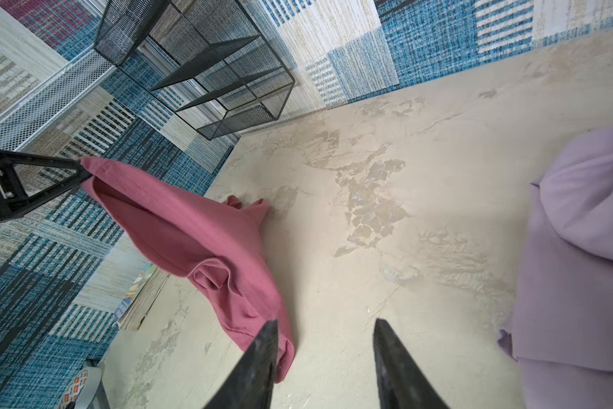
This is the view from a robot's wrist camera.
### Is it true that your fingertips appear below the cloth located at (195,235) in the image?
Yes.

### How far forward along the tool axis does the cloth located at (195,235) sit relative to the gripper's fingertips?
7.8in.

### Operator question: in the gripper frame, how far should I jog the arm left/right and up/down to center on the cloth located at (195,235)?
Left by 6.7in, down by 3.5in.

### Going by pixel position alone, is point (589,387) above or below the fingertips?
Below.

